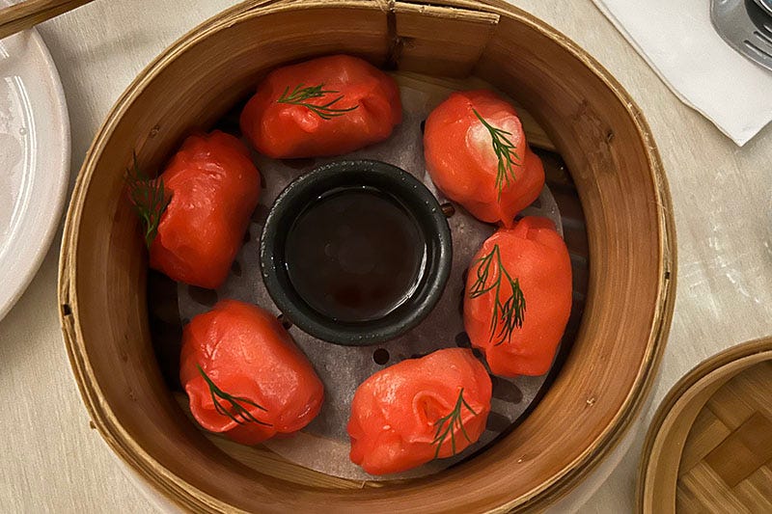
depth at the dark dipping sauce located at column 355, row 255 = 39.7 cm
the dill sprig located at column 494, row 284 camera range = 37.1 cm
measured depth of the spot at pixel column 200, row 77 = 36.7 cm
